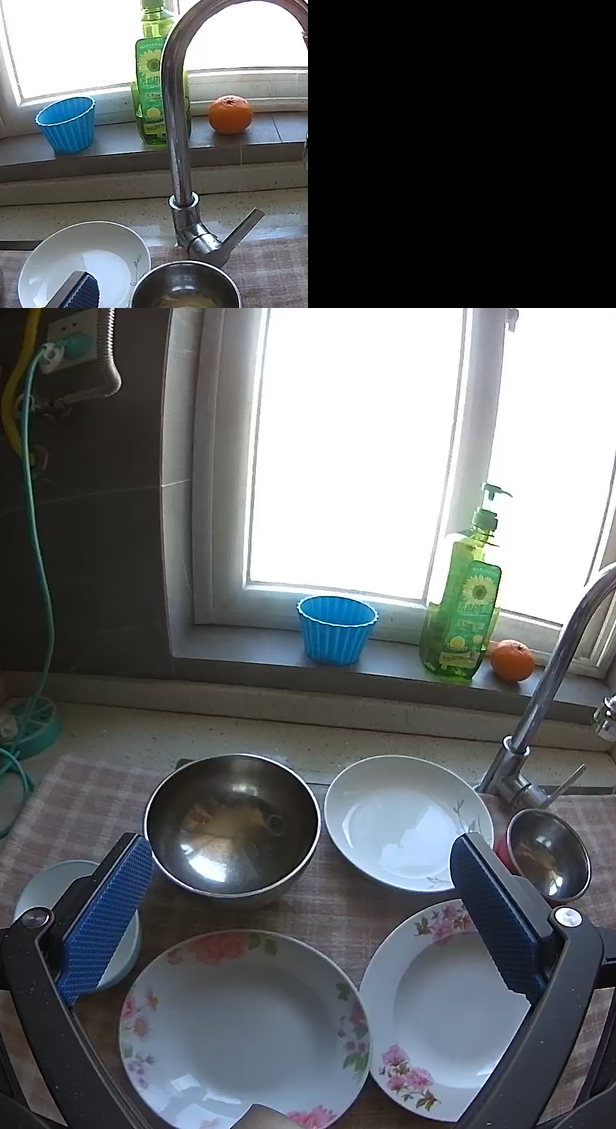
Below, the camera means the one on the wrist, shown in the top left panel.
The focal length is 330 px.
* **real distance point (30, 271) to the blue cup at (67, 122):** 24.3 cm
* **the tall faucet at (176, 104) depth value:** 32.3 cm
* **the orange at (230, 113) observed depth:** 51.8 cm
